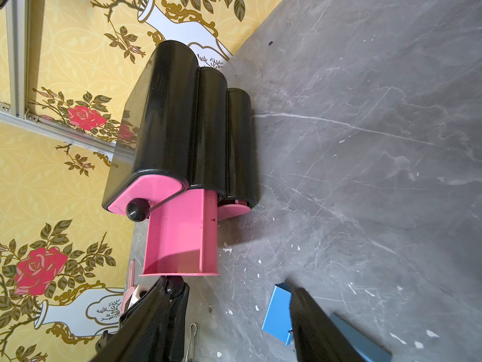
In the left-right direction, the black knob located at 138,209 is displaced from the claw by 119 mm to the left.
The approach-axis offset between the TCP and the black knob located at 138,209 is 166 mm.
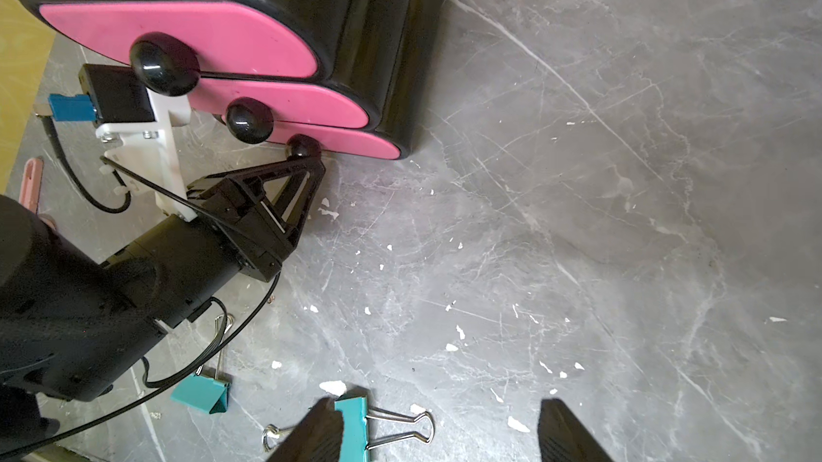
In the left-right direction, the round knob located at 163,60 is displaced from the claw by 146 mm to the left.
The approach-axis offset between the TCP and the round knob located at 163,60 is 130 mm.
